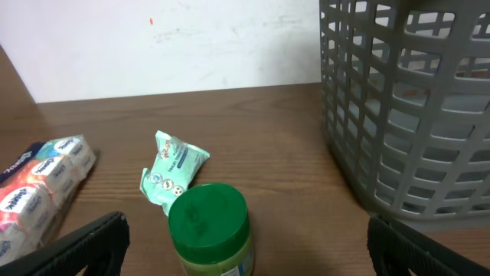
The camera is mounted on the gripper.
Prompt: To bring the mint-green sachet over to the green-lidded jar, does the robot need to move it down or up in the image?
A. up
B. down
Response: B

Prompt: Horizontally in the frame, is the mint-green sachet to the right or left of the hand?
A. right
B. left
Response: B

Prompt: Which sideways move, left or right, lines the gripper up with the green-lidded jar?
A. left
B. right
Response: A

Prompt: Look at the green-lidded jar. Is the mint-green sachet closer to the camera than that, or farther?
A. closer
B. farther
Response: B

